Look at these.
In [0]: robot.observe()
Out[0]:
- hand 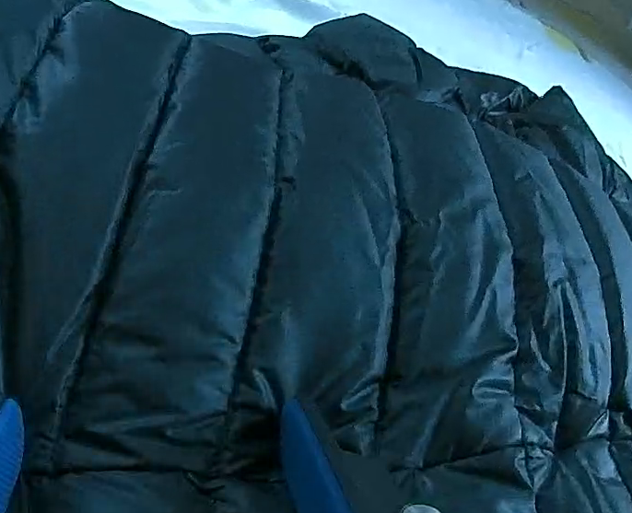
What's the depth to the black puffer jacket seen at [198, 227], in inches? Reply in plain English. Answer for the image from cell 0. Approximately 5.1 inches.
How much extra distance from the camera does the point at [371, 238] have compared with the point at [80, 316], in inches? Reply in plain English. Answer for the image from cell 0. Close to 1.6 inches.
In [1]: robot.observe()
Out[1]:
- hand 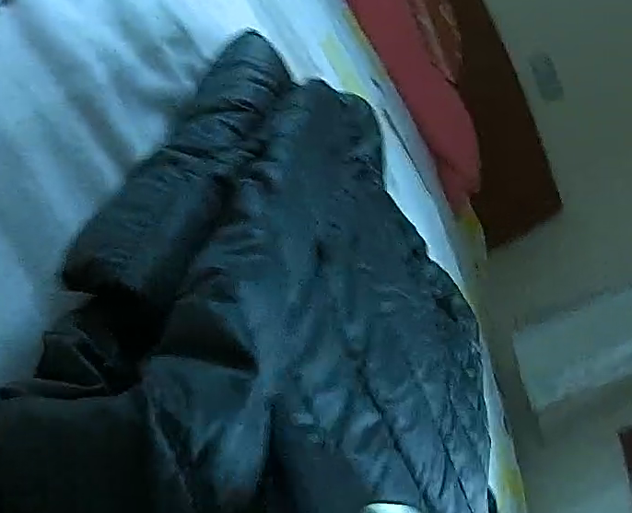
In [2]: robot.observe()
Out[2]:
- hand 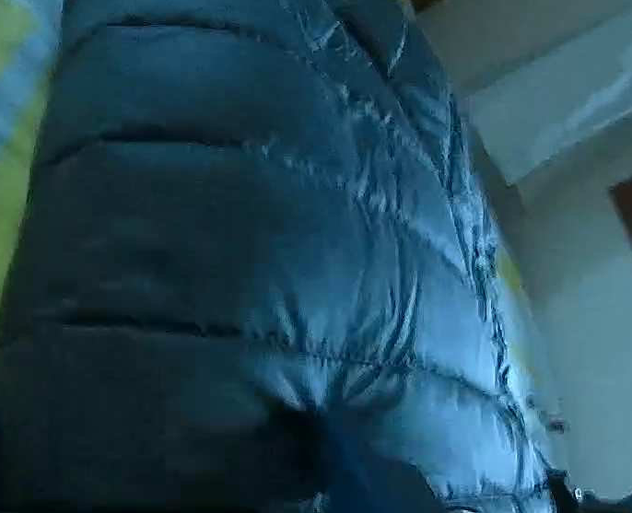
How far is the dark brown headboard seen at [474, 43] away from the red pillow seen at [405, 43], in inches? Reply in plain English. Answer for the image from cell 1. Around 21.1 inches.
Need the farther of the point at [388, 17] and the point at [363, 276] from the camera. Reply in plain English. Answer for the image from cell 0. The point at [388, 17] sits farther back.
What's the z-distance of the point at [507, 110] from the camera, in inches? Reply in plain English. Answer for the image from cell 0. It's roughly 12.5 inches from the lens.
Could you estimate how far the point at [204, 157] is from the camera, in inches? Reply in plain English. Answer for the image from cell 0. Around 5.6 inches.
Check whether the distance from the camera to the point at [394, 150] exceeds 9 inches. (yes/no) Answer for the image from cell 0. no
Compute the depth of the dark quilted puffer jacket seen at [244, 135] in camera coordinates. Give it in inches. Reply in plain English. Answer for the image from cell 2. I'd estimate 5.3 inches.
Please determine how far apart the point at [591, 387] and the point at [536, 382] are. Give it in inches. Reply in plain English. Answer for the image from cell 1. About 5.3 inches, straight-line.
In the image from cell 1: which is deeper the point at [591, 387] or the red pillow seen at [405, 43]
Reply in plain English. That's the red pillow seen at [405, 43].
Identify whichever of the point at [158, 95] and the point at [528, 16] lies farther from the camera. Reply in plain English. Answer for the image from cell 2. The point at [528, 16], by depth.
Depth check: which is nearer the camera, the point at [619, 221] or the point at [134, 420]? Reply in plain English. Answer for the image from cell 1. The point at [134, 420] sits closer.
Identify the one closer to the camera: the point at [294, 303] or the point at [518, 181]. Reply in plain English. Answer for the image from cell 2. Going with the point at [294, 303].
